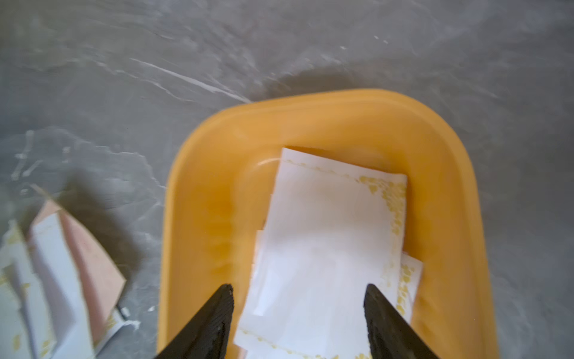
* **fingers to the white stationery paper sheet @ x=321, y=277 forward along the gripper's pointing direction:** 3.7 cm.
* **lateral gap from the jaws to the white stationery paper sheet @ x=321, y=277:** Right: 1.9 cm.
